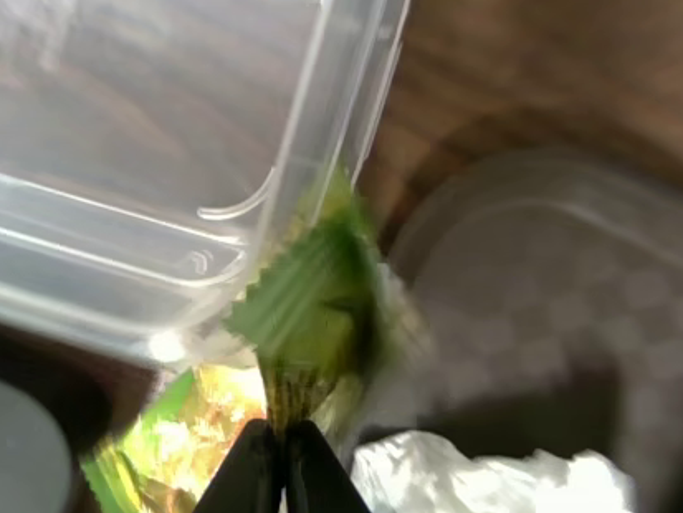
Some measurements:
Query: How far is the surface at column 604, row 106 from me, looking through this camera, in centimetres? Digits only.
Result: 18.2
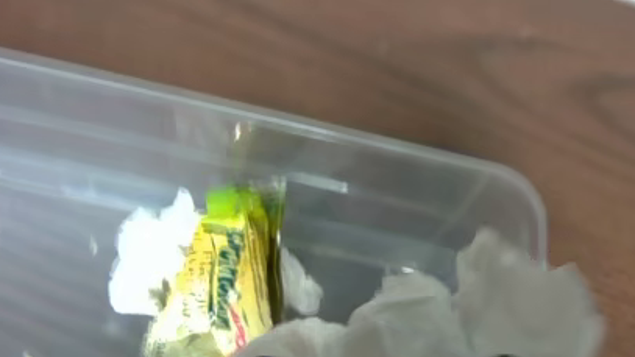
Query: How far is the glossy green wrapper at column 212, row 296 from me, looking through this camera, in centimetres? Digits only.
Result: 19.6
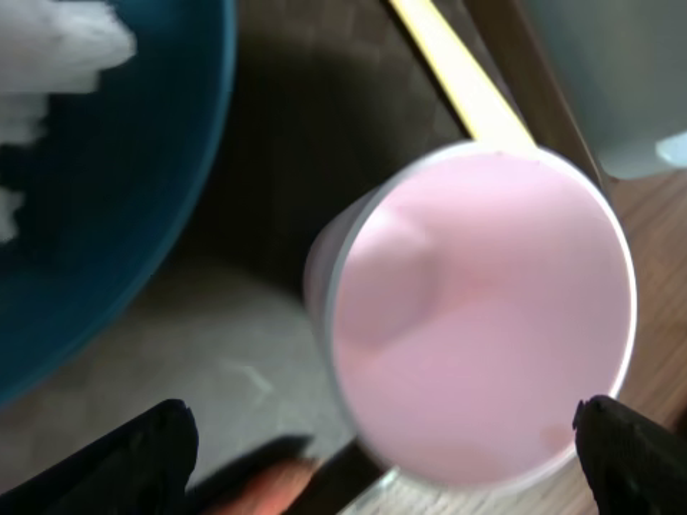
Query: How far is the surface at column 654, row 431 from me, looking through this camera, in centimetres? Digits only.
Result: 6.9
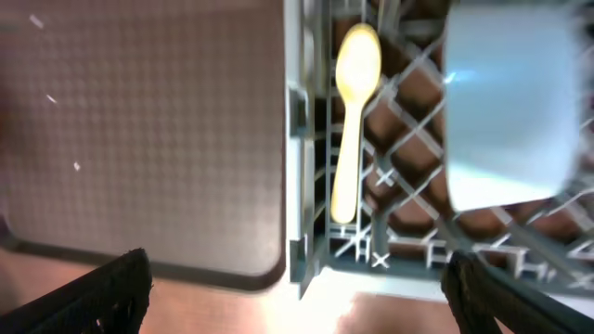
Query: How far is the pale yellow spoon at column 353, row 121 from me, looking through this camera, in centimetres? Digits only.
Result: 23.7
